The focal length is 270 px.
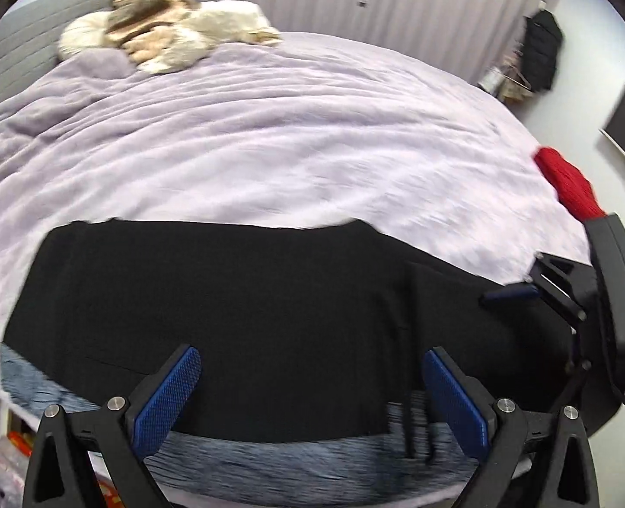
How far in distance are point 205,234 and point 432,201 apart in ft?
0.855

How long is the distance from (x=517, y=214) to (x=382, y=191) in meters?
0.262

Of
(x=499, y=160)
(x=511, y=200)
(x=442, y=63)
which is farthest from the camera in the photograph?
(x=442, y=63)

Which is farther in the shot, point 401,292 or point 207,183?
point 207,183

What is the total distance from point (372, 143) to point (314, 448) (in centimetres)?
37.7

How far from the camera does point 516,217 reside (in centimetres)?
33.9

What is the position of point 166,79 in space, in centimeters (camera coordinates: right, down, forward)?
(-34.1, -42.1, 46.3)

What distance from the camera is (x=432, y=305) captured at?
0.615ft

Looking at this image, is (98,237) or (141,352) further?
(98,237)

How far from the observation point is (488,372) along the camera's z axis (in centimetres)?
17.0

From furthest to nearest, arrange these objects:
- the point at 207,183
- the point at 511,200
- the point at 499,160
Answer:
the point at 499,160, the point at 511,200, the point at 207,183

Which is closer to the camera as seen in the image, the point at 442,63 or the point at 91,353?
the point at 91,353

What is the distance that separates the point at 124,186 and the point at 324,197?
226mm

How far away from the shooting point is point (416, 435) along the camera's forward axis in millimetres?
135

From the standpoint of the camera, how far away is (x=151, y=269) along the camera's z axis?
169 mm

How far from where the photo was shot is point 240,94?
38.7 centimetres

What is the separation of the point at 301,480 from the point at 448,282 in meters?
0.188

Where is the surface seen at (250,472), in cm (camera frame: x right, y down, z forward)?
(-3.6, 12.5, 11.3)

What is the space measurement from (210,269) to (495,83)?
2.214 metres

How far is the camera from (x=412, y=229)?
26.9cm

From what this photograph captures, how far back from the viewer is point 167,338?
0.148m

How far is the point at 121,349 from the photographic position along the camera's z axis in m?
0.135

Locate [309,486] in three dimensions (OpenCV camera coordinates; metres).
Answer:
(-0.001, 0.136, 0.114)
